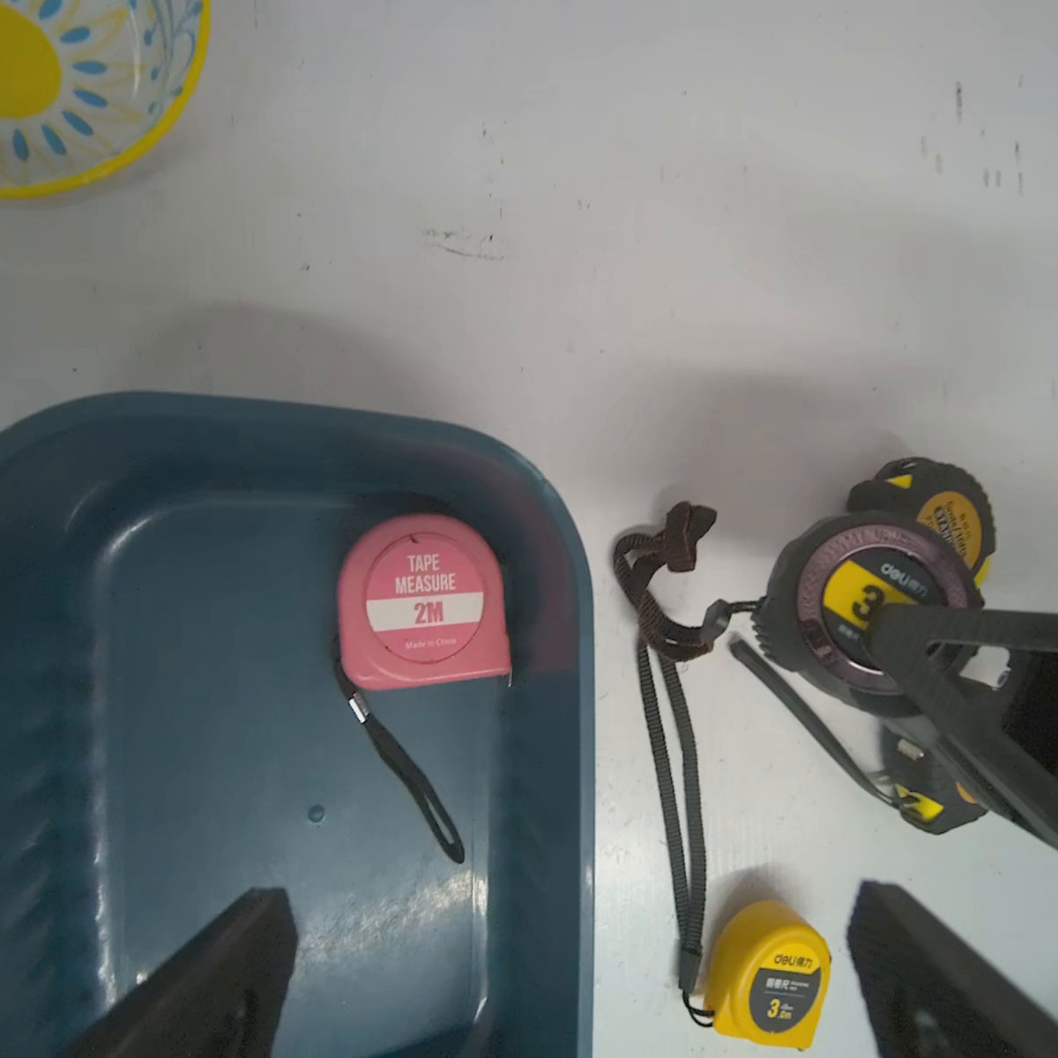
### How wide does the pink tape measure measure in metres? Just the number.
0.059

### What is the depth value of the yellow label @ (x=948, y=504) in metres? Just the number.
0.298

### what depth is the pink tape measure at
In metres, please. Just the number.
0.211

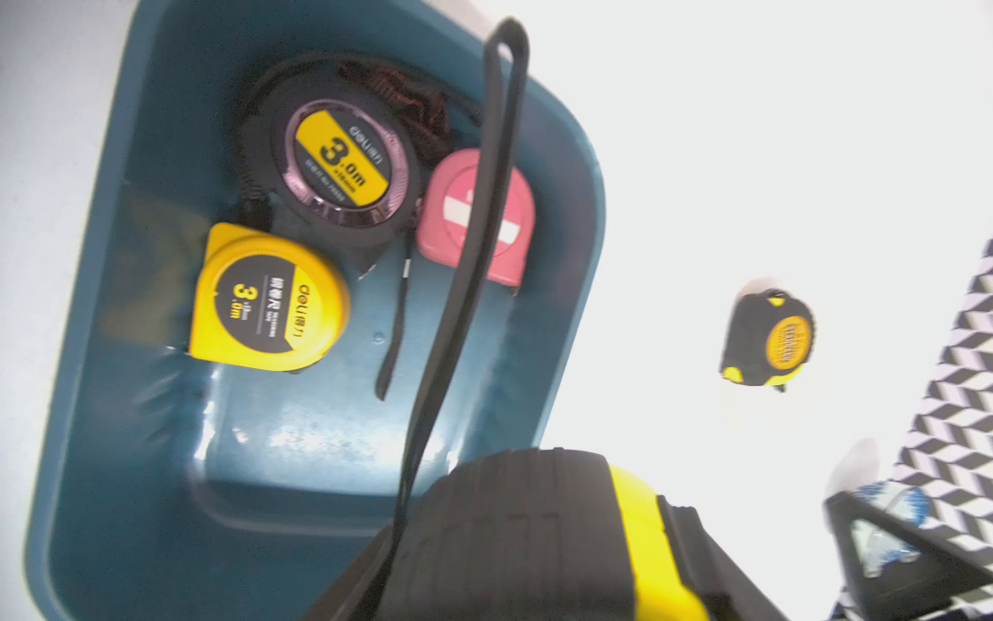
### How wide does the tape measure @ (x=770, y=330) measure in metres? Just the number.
0.074

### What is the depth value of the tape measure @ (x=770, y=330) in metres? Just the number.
0.284

